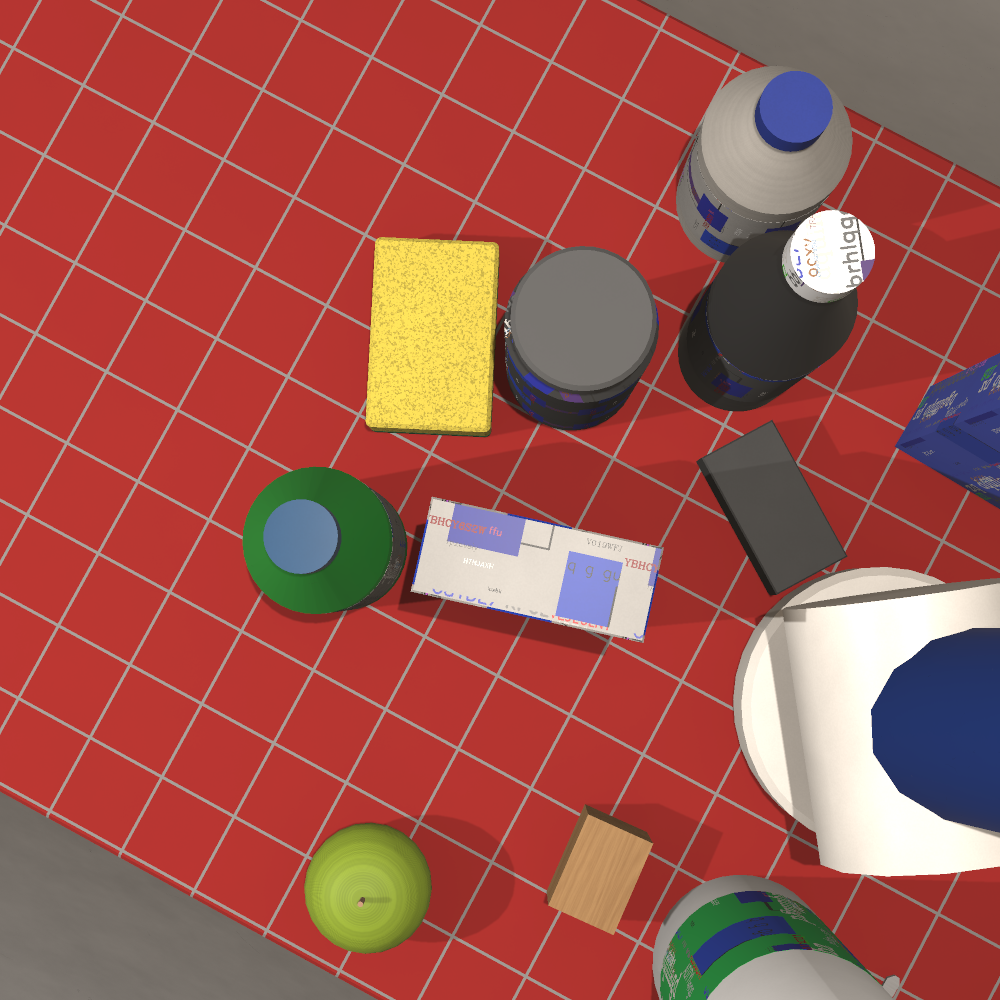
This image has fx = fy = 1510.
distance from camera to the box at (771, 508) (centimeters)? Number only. 73.7
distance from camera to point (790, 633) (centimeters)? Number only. 65.7
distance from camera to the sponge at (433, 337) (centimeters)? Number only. 74.0
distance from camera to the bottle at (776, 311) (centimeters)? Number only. 58.7
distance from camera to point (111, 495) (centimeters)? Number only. 76.5
